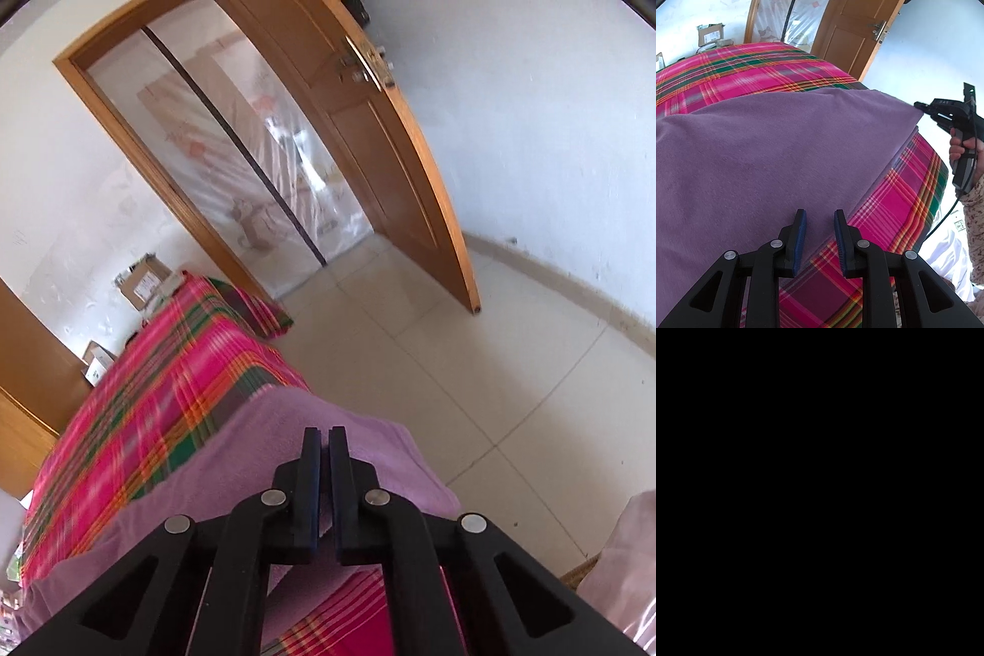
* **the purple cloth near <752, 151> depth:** 0.140 metres.
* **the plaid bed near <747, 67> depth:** 0.276 metres.
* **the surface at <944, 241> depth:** 0.378 metres.
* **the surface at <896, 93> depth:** 1.094 metres.
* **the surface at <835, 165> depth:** 0.164 metres.
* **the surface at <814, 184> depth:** 0.145 metres.
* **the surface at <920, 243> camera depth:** 0.147 metres.
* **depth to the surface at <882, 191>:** 0.176 metres.
